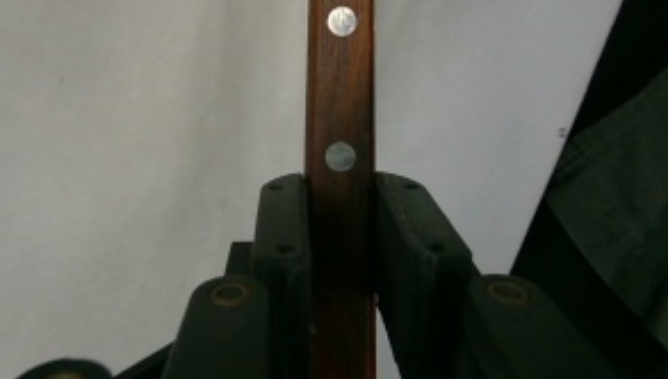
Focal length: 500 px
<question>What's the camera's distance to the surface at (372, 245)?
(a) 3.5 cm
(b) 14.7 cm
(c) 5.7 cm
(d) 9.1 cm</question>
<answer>(d)</answer>
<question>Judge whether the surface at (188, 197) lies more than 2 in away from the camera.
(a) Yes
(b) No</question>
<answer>(a)</answer>
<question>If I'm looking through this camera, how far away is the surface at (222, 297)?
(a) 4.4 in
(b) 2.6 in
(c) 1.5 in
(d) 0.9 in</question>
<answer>(b)</answer>
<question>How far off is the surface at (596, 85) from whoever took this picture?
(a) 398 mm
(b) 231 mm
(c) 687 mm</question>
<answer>(b)</answer>
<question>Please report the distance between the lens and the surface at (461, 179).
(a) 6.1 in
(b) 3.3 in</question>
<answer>(a)</answer>
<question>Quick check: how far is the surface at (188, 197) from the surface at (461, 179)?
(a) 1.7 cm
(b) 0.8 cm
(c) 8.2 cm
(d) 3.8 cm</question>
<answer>(c)</answer>
